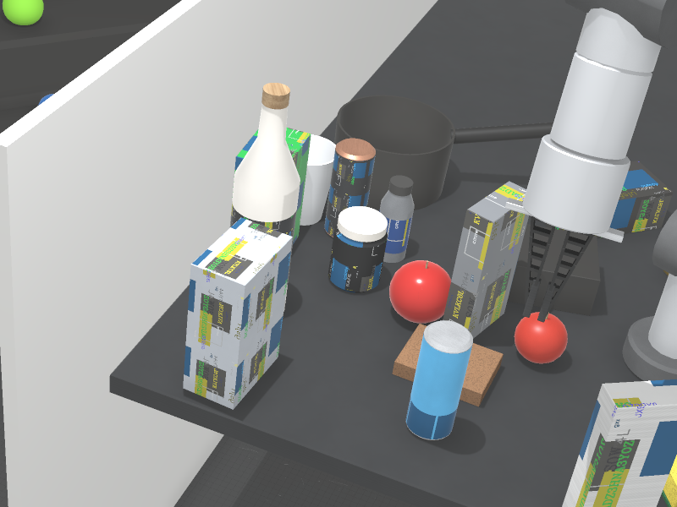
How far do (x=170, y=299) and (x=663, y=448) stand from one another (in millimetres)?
849

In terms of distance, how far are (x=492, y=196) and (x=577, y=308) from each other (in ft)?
0.763

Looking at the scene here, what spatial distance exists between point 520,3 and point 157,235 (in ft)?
3.372

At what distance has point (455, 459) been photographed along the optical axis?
1.330 metres

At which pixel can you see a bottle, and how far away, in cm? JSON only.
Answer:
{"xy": [398, 217], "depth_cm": 157.6}

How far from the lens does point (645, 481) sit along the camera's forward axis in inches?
48.52

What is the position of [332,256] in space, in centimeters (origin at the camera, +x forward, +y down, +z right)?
(154.1, 0.4, -0.7)

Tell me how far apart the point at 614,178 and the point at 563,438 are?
444 mm

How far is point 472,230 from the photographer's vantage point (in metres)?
1.409

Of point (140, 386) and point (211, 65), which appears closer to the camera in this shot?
point (140, 386)

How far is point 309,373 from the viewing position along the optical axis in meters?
1.416

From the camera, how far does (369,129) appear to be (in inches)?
71.77

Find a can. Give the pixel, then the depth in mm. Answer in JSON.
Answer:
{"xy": [349, 178], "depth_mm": 1585}

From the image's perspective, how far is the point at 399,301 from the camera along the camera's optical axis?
1485 millimetres

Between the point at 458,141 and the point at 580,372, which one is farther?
the point at 458,141

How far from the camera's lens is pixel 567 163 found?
102.3 centimetres

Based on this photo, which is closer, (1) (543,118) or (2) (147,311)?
(2) (147,311)

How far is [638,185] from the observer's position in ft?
5.698

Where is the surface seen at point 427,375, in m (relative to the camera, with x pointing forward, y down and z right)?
(1.298, 0.130, 0.095)
